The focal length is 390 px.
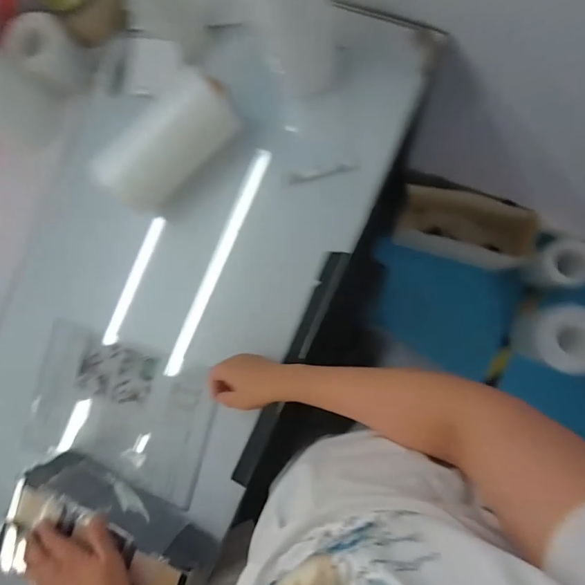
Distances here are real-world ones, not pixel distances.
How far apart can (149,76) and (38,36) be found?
0.580 feet

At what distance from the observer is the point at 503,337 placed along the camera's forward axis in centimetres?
119.5

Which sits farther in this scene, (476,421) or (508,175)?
(508,175)

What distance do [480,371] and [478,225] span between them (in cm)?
47.7

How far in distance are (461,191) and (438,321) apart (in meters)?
0.458

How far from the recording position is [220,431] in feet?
1.921

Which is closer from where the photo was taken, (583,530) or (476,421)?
(583,530)

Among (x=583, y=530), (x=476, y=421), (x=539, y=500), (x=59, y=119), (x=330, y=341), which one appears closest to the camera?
(x=583, y=530)

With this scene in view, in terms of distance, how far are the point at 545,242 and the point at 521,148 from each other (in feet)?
0.944

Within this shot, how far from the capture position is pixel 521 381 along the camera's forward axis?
1.128m

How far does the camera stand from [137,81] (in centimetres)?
61.4

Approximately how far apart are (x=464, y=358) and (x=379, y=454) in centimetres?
103.4

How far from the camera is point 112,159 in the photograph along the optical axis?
55.5 centimetres

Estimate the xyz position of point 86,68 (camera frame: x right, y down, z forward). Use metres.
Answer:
(-0.340, -0.368, 0.638)

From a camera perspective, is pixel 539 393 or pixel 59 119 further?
pixel 539 393

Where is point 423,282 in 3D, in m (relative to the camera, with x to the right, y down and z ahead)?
(0.460, -0.035, 1.361)

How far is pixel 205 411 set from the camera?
59.4cm

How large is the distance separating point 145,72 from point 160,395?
506 mm

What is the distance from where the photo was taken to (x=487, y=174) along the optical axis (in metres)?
1.018

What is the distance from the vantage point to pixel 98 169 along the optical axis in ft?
1.804

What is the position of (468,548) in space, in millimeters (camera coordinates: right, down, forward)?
(90, 131, 198)

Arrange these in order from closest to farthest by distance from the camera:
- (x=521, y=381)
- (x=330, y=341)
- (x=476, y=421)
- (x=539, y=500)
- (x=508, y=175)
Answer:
(x=539, y=500) → (x=476, y=421) → (x=330, y=341) → (x=508, y=175) → (x=521, y=381)

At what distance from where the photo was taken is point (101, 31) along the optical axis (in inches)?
24.12
